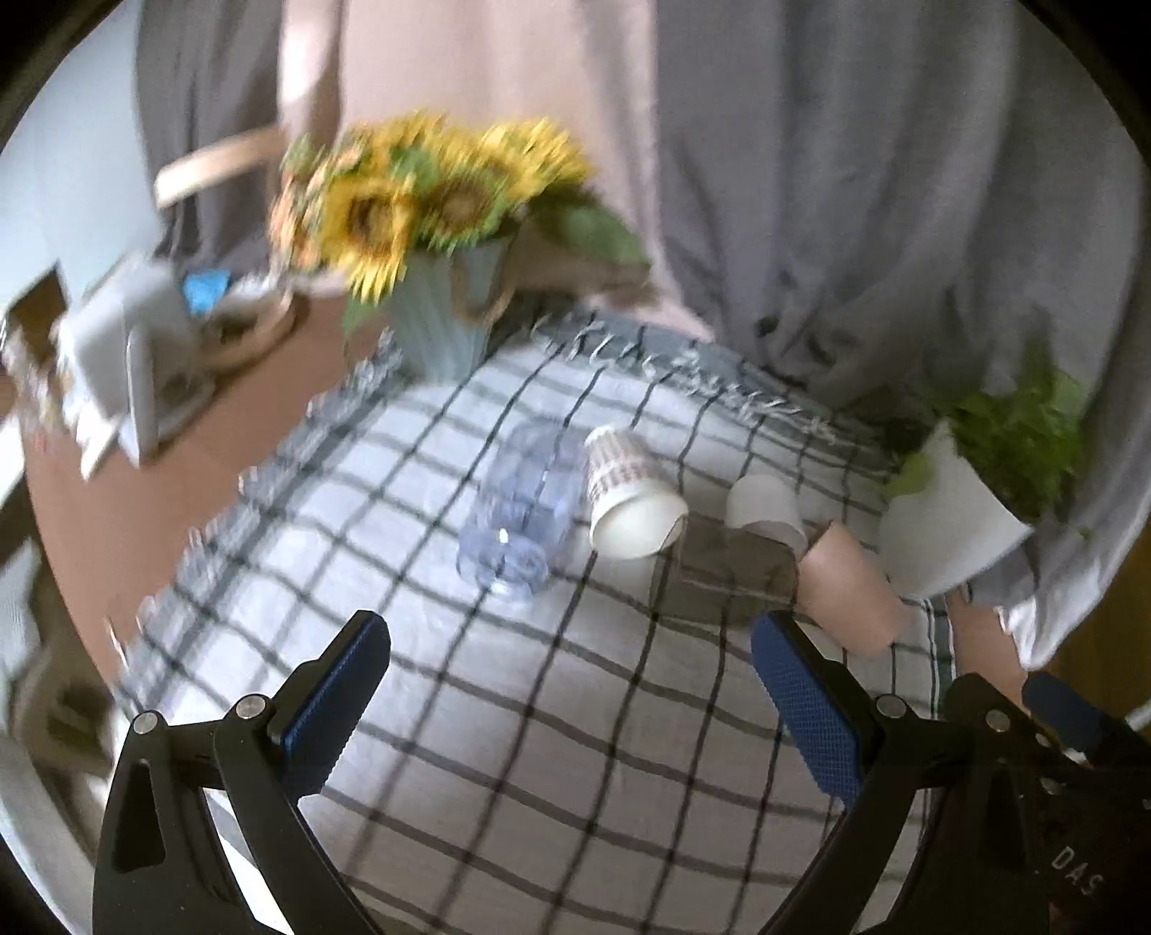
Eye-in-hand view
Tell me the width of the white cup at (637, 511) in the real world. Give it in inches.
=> 2.4
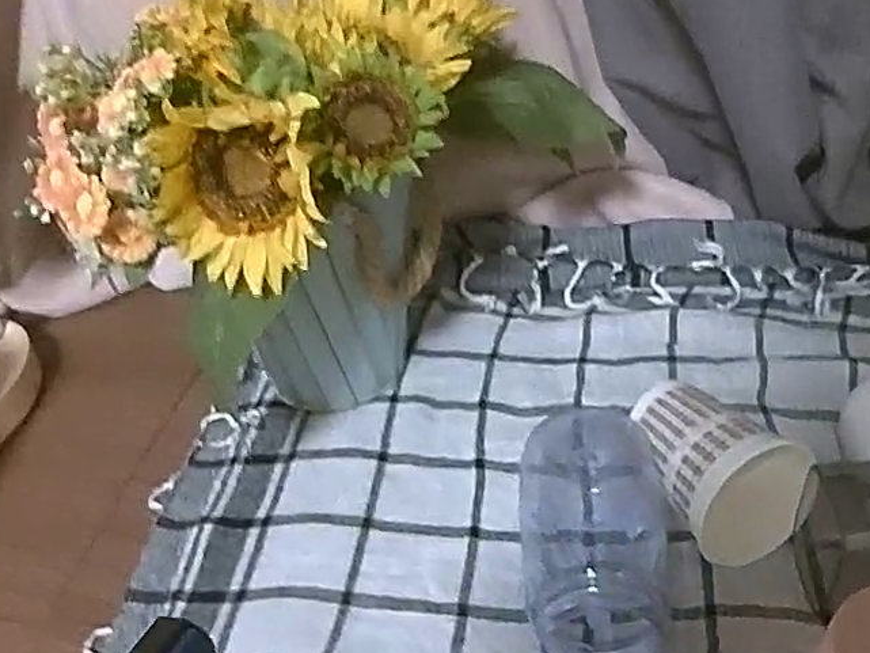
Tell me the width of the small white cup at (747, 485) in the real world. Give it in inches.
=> 2.4
